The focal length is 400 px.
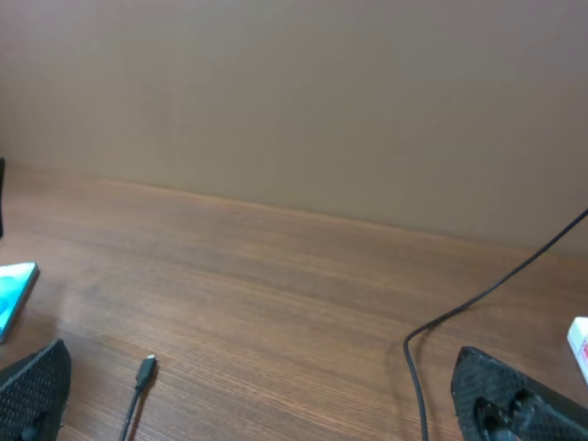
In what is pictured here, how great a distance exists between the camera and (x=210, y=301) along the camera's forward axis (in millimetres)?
428

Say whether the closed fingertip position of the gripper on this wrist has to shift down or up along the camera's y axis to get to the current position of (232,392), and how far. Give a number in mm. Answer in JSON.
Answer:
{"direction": "down", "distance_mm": 105}

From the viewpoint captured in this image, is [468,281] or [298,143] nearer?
[468,281]

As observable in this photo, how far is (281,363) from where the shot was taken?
35.2 centimetres

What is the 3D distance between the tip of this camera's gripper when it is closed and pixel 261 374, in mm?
263

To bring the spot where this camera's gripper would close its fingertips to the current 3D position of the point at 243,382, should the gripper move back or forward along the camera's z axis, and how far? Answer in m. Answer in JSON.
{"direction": "forward", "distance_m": 0.234}

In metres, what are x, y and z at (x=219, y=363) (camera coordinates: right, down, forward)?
(-0.066, 0.126, 0.347)

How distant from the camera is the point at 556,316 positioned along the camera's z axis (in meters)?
0.432

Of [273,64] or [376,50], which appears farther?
[273,64]

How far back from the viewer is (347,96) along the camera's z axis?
0.576m

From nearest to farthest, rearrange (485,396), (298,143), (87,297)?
(485,396)
(87,297)
(298,143)

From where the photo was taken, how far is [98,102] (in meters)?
0.730

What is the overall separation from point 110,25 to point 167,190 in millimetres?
302

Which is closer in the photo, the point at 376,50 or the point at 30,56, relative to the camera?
the point at 376,50

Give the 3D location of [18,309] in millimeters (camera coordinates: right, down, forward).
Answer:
(-293, 95, 398)

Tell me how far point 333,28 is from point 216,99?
0.218 m

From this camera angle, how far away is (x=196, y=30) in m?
0.611

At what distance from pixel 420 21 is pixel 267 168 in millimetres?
302

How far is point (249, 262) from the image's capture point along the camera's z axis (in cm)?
50.6

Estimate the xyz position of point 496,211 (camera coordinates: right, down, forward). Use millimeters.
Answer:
(278, -13, 570)

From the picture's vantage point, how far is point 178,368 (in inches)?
13.32

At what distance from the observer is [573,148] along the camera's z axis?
1.682 ft

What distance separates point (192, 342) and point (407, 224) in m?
0.383

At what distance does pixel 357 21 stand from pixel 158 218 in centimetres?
40.7

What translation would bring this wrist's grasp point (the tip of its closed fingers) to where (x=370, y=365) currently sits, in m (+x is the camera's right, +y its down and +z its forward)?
(0.074, 0.093, 0.260)

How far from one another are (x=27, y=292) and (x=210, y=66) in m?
0.420

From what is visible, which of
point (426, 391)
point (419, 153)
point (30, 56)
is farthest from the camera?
point (30, 56)
